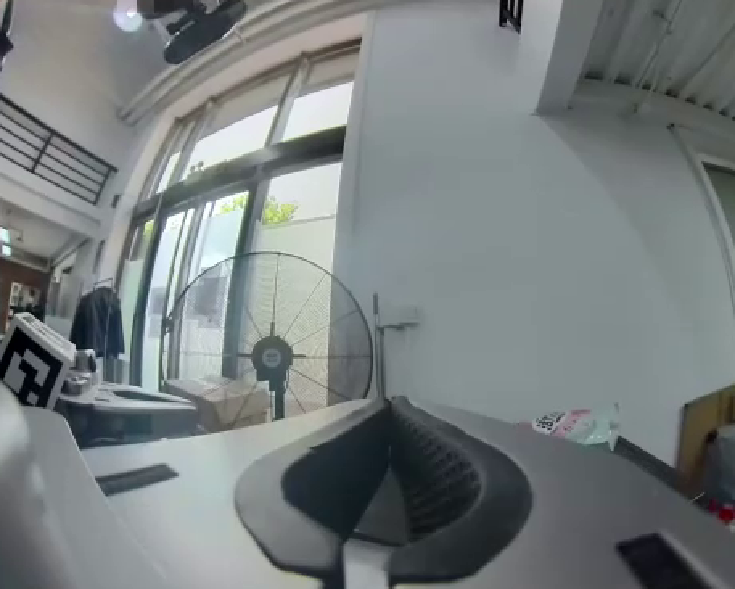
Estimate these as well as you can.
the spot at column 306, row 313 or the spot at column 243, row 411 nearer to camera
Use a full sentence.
In the depth comparison of the spot at column 306, row 313 and the spot at column 243, row 411, the closer one is the spot at column 243, row 411.
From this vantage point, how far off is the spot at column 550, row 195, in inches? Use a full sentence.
In camera coordinates, the spot at column 550, row 195 has a depth of 37.6in.
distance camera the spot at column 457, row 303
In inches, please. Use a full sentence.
The distance between the lens and the spot at column 457, row 303 is 39.9in.
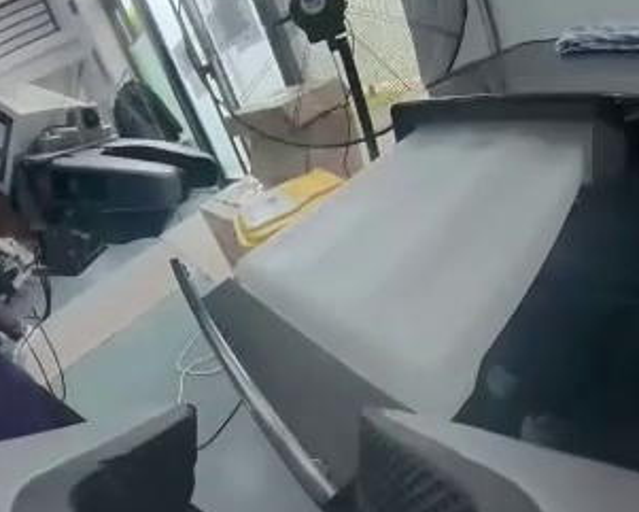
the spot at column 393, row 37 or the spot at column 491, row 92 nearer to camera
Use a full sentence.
In the depth comparison of the spot at column 393, row 37 and the spot at column 491, row 92, the closer one is the spot at column 491, row 92.
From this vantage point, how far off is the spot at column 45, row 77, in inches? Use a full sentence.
In camera coordinates, the spot at column 45, row 77 has a depth of 119.9in.
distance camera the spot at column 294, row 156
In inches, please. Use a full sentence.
The distance between the lens and the spot at column 294, row 156 is 55.3in.
